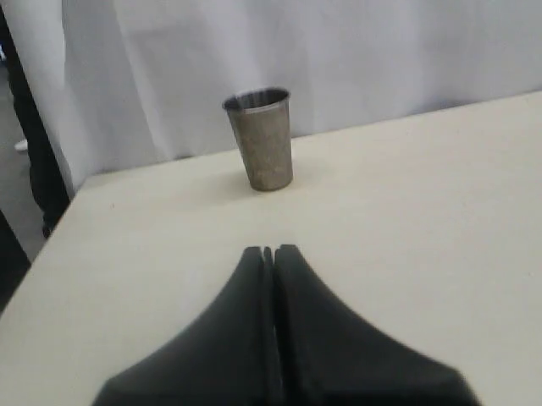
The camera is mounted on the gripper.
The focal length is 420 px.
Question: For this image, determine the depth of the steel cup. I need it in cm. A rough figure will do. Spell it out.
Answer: fifty centimetres

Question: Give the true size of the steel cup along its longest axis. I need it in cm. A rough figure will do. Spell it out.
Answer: thirteen centimetres

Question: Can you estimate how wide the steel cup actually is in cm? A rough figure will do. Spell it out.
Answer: seven centimetres

